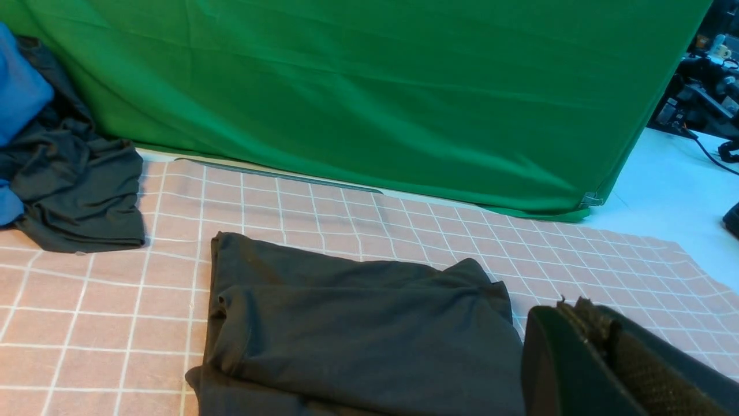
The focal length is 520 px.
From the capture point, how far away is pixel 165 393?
0.427 m

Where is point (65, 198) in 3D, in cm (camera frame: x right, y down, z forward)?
(-32.6, -1.7, 55.8)

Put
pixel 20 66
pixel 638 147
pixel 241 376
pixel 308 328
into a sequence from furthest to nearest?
pixel 638 147 > pixel 20 66 > pixel 308 328 > pixel 241 376

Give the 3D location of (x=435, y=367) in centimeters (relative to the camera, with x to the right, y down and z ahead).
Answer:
(6.1, 14.6, 50.0)

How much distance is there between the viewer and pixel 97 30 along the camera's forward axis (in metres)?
0.614

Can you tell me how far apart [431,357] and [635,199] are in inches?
32.73

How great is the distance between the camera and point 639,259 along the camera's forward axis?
90.4cm

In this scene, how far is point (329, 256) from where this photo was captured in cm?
62.6

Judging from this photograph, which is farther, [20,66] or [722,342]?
[722,342]

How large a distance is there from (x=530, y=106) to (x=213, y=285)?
53.5 cm

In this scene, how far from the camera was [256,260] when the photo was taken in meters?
0.567

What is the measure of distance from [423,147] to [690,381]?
28.16 inches

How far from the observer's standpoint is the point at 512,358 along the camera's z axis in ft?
1.794

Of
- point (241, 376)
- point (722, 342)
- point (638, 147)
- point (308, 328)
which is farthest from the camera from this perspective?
point (638, 147)

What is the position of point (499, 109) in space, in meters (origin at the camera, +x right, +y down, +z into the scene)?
(0.191, -0.158, 0.784)

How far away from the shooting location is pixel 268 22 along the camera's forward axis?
64.6 cm

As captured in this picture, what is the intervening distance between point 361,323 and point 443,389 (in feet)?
0.321

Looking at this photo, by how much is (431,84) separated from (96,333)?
0.517 metres

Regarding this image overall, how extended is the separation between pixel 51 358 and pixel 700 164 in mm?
1673

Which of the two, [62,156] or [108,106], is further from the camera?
[108,106]

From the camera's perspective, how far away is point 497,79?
756 mm

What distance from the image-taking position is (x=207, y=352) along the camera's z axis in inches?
18.01

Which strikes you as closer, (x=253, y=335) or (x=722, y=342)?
(x=253, y=335)
